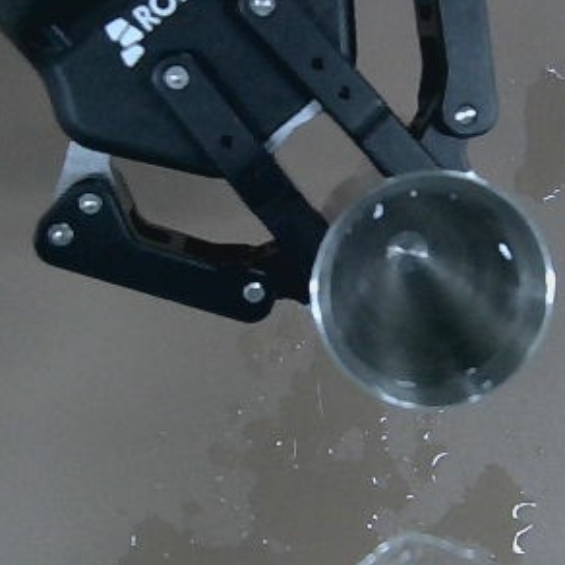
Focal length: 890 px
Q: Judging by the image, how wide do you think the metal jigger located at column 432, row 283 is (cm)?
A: 4.6 centimeters or so.
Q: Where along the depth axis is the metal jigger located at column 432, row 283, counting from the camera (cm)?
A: It's roughly 19.9 centimeters from the lens.
